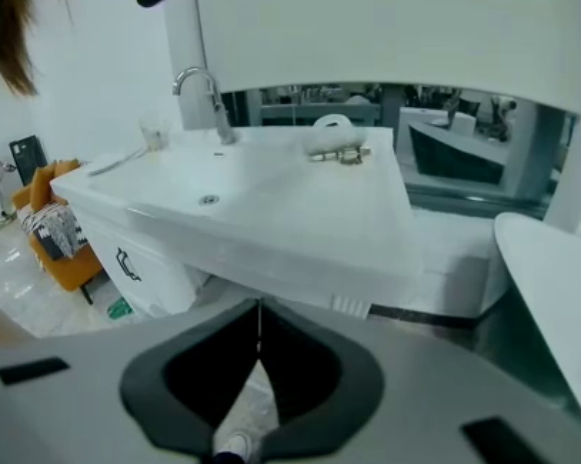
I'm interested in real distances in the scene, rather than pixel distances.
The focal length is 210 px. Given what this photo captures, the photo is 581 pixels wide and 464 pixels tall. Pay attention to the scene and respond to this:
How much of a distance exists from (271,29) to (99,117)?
3.824ft

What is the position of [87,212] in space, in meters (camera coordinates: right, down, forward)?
(-0.606, -0.032, 0.488)

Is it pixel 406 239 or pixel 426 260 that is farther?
pixel 426 260

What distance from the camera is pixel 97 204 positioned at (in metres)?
0.352

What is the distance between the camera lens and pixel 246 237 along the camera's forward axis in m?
0.248

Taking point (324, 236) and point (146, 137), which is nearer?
point (324, 236)

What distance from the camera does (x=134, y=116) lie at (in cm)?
78.7

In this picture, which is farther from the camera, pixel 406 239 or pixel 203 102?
pixel 203 102

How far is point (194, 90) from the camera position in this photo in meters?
0.732

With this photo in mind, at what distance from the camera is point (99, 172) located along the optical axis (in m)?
0.550

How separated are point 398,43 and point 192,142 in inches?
31.58

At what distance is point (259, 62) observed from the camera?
2.129 ft

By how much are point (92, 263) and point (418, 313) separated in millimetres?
1649

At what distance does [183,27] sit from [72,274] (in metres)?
1.333

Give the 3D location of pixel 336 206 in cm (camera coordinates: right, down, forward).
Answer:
(6.7, -3.6, 31.5)

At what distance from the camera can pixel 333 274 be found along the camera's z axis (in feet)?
0.745

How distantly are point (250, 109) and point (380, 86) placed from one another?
787 millimetres

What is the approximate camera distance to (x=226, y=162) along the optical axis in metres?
0.586

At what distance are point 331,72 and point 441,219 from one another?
2.446 ft

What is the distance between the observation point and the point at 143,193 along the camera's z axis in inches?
18.98

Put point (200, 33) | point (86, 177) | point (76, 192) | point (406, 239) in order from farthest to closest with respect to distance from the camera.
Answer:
1. point (200, 33)
2. point (86, 177)
3. point (76, 192)
4. point (406, 239)

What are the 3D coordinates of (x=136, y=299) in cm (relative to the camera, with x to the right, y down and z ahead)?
(-62.3, 30.5, 76.9)

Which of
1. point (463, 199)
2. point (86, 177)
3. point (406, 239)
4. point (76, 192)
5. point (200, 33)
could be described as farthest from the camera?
point (463, 199)
